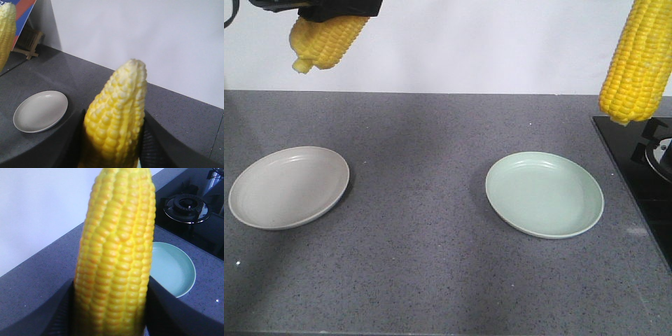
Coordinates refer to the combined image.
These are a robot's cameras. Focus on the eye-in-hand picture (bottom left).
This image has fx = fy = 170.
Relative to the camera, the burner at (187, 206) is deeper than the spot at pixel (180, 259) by 130mm.
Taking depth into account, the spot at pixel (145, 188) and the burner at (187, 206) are 656mm apart.
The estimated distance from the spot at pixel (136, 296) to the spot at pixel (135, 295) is 1mm.
